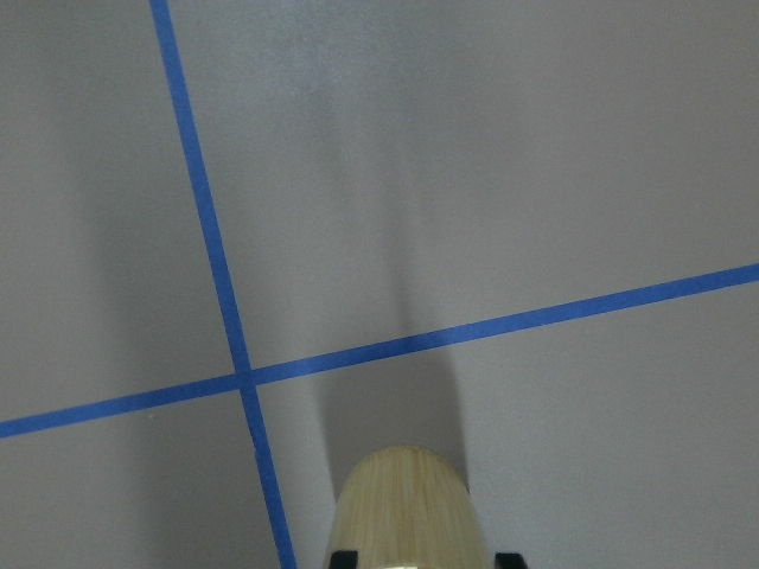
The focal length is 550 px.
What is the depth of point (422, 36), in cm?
31.5
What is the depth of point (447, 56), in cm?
31.6
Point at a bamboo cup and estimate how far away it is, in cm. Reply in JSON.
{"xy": [404, 515], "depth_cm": 24.9}
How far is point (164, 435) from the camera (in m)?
0.339
